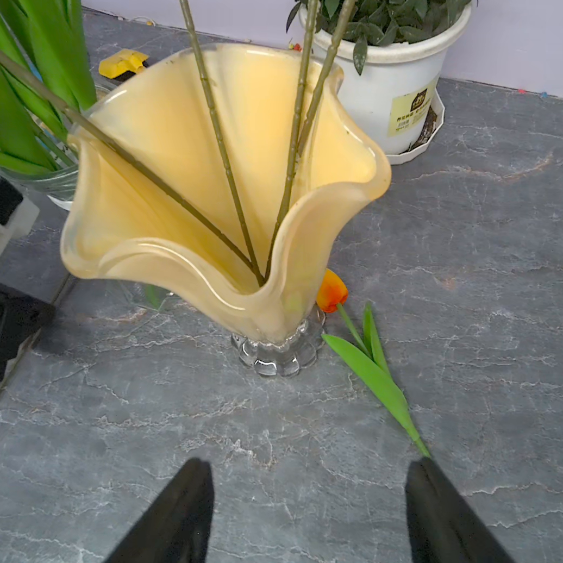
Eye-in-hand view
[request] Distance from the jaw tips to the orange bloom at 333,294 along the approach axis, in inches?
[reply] 9.4 inches
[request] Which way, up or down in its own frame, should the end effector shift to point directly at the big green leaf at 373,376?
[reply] Down
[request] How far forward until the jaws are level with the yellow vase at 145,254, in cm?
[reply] 6.2 centimetres
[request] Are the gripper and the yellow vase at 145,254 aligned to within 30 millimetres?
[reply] No
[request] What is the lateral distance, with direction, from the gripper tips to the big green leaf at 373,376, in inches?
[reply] 2.2 inches to the right
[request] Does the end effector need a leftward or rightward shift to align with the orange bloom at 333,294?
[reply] Right
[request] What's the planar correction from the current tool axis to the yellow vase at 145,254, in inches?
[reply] 2.4 inches to the left, 1.3 inches up
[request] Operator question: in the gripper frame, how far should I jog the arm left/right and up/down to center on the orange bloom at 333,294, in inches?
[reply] 0.9 inches to the right, 3.3 inches down
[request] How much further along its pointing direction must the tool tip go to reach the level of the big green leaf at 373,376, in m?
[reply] 0.184 metres
